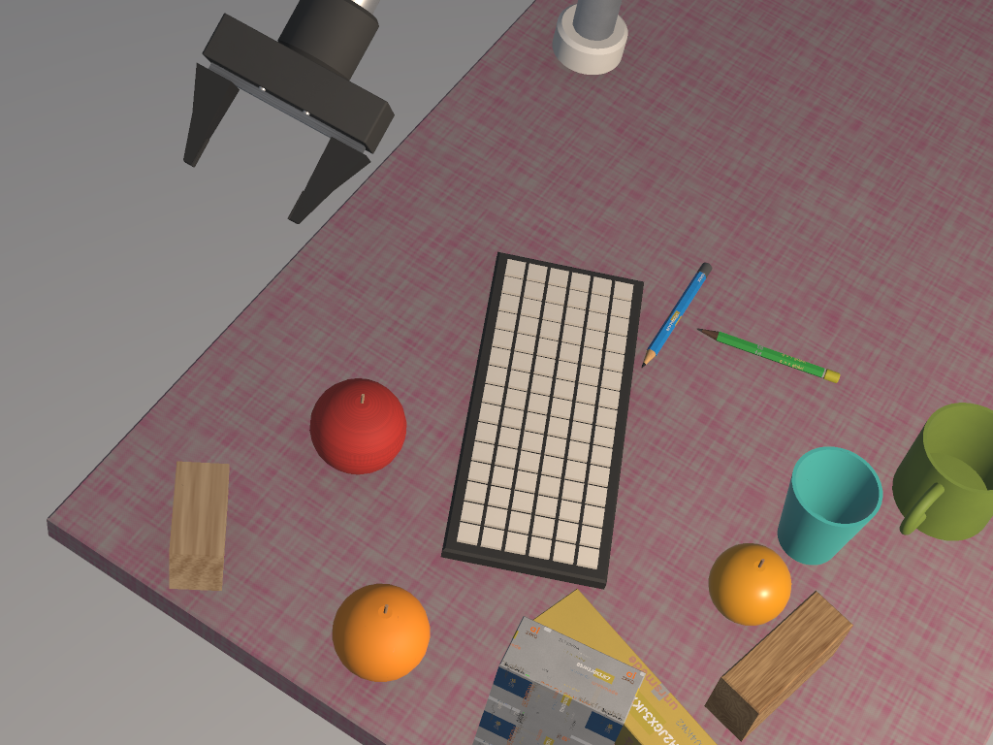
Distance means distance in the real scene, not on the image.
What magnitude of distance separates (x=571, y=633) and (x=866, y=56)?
0.741 m

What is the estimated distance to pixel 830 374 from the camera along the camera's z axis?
5.171 feet

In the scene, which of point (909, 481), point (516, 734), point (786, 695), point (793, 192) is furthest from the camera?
point (793, 192)

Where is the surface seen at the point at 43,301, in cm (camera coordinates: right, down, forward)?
(-56.0, -8.8, 227.2)

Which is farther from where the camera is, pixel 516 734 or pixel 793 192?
pixel 793 192

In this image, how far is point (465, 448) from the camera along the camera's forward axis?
147.5cm

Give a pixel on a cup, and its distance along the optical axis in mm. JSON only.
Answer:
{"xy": [832, 499], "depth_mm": 1482}

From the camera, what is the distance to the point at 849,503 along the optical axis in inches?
57.83

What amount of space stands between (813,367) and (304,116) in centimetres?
54.4

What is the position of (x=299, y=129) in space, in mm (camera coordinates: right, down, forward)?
(-267, -328, 2487)

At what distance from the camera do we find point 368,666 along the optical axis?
132.5 cm

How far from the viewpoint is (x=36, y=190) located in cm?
236.6

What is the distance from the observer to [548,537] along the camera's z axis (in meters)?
1.439

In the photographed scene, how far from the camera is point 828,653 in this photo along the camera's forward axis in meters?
1.399

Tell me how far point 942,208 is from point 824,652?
1.726 feet

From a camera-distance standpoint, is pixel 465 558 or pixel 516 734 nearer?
pixel 516 734

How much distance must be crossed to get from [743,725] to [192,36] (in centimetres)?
152.1

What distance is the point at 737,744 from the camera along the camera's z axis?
1.380 meters

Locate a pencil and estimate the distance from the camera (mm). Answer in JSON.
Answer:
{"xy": [677, 312], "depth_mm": 1589}
